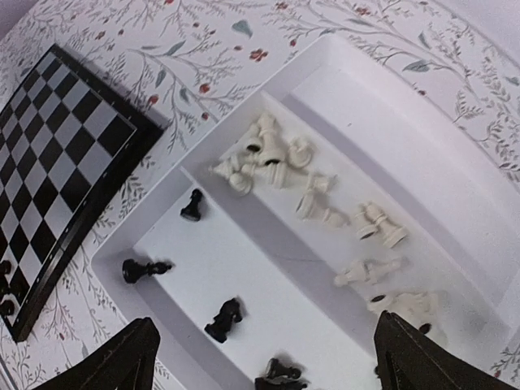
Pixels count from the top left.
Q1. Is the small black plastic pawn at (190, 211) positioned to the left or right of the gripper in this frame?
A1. Confirmed: left.

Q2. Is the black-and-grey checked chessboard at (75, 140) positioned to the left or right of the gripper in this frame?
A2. Confirmed: left.

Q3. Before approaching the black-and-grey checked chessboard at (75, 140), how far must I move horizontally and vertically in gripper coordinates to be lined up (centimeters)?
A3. Move 18.3 centimeters to the left and 3.8 centimeters up.

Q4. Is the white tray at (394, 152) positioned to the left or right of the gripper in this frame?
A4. Confirmed: right.

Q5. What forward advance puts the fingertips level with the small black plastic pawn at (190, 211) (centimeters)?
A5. Roughly 11.2 centimeters.

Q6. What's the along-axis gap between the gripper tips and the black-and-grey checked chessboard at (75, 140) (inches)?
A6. Approximately 6.5 inches.

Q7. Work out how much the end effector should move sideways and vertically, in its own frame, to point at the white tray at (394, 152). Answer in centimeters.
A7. The in-plane displacement from the gripper axis to the white tray at (394, 152) amounts to 10.4 centimeters to the right and 3.1 centimeters up.

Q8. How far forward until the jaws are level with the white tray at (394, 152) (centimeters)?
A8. Close to 13.2 centimeters.

